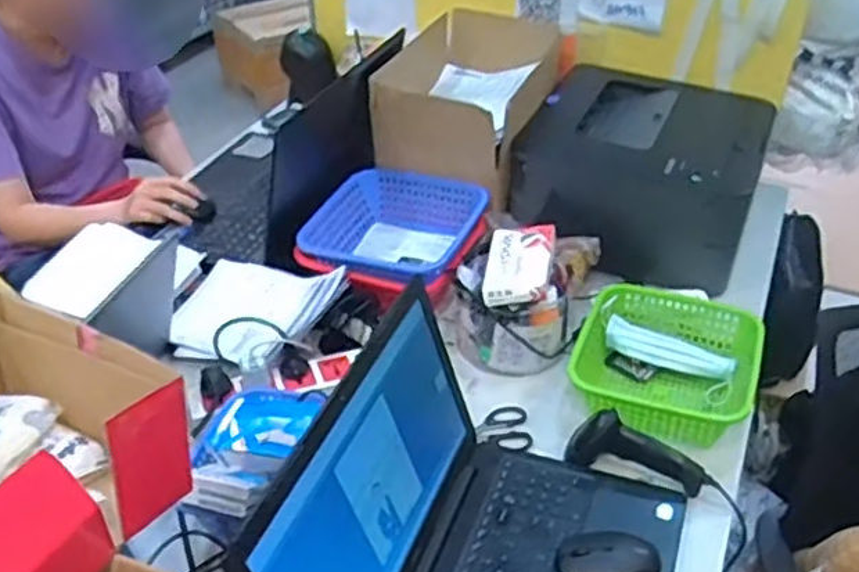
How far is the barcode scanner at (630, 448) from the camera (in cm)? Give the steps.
Edge pixels: (568, 443), (713, 483)
Actual size: about 17.4 cm
Apparent size = sqrt((713 - 568)^2 + (483 - 443)^2) = 150 px
Focal length: about 820 px
Distance = focal length * actual size / apparent size = 820 * 17.4 / 150 = 95.1 cm
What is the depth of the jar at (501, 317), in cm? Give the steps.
Edge pixels: (508, 228), (509, 376)
Actual size: about 19.8 cm
Apparent size = sqrt((509 - 508)^2 + (376 - 228)^2) = 148 px
Distance = focal length * actual size / apparent size = 820 * 19.8 / 148 = 109.7 cm
